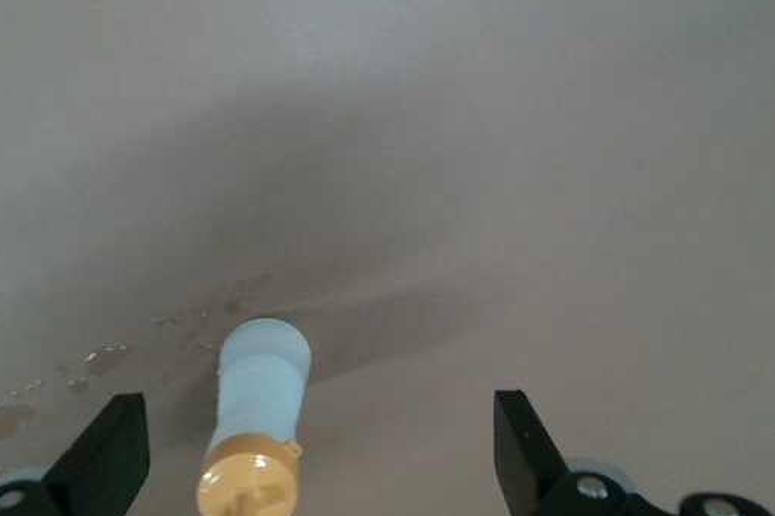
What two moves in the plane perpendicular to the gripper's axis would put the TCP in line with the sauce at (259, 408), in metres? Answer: Left: 0.046 m; down: 0.089 m.
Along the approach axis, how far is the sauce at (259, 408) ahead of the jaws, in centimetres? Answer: 16.6 cm.
